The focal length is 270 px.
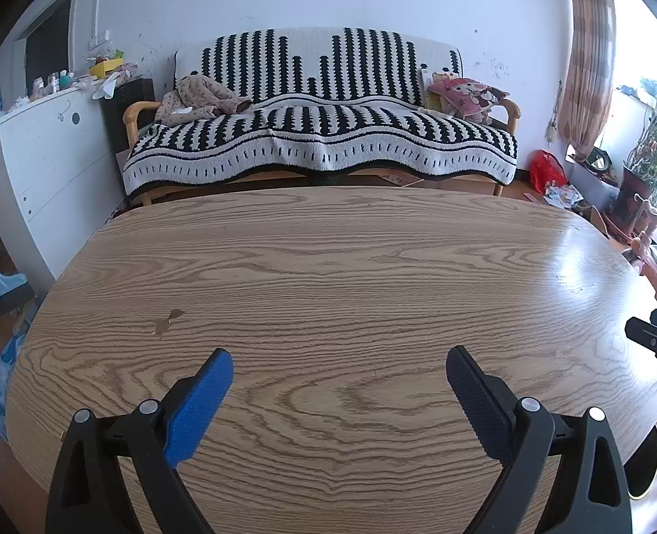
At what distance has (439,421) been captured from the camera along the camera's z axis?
7.10 inches

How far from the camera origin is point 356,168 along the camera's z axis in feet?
3.040

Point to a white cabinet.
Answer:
[40,155]

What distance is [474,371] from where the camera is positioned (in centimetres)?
8.4

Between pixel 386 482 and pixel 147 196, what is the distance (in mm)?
1173

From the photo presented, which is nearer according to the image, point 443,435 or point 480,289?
point 443,435

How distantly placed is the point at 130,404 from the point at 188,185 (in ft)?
2.937

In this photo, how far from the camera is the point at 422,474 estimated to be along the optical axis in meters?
0.149

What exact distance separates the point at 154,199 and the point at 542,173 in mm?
2663

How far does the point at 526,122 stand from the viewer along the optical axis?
59.79 inches

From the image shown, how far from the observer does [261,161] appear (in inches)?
34.57

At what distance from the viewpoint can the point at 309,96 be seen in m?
1.171

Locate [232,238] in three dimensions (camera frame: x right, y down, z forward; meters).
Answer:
(-0.135, -0.040, 0.363)

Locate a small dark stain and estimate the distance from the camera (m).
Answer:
[168, 321], 0.254 m

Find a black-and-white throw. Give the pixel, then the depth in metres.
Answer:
(323, 133), 0.851 metres

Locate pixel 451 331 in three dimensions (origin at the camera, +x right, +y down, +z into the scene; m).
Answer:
(0.123, 0.064, 0.248)

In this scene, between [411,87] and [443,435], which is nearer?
[443,435]

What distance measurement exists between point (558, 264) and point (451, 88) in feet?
3.777

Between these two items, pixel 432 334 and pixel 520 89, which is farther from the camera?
pixel 520 89

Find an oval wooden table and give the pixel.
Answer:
(336,270)

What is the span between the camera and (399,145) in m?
0.892
